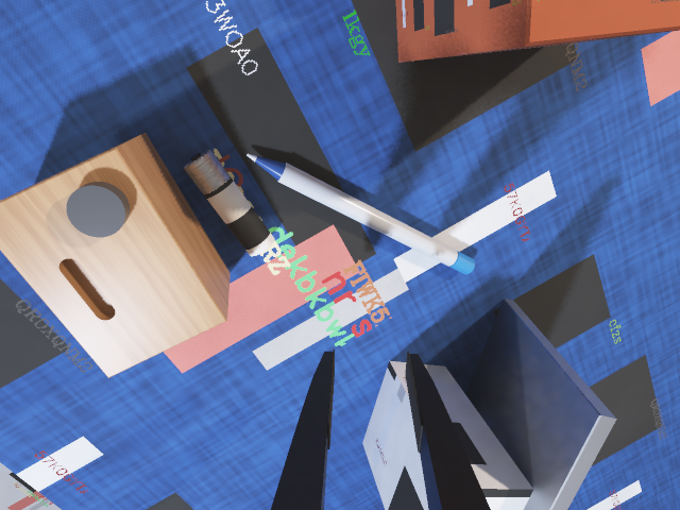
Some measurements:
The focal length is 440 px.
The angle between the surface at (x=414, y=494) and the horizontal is 90°.
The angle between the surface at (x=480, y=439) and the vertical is 0°.
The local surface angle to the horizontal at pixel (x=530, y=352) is 77°.
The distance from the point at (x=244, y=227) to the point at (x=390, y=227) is 3 inches.
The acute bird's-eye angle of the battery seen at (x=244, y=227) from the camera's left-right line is 60°.
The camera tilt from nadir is 24°.
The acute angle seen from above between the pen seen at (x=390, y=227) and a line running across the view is 29°.
